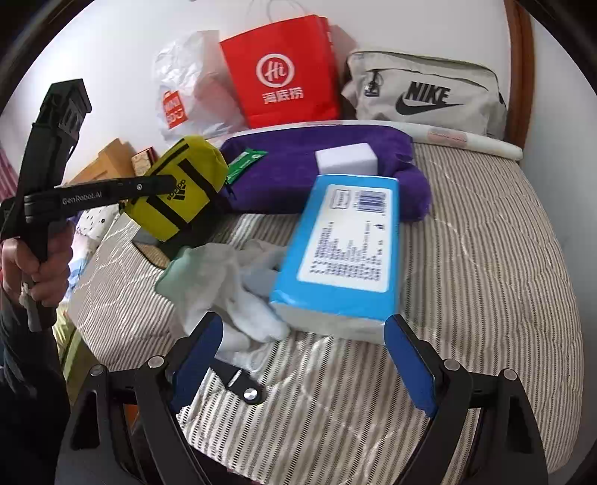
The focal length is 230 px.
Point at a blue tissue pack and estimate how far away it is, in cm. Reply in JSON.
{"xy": [336, 283], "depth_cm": 15.6}
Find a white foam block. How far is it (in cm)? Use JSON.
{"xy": [357, 159], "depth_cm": 28.4}
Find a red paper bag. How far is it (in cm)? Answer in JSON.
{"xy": [280, 64], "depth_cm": 36.3}
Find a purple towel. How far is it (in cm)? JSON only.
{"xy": [289, 179], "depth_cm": 34.3}
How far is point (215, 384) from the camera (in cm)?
18.1
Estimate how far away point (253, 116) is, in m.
0.49
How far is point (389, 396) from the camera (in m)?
0.15
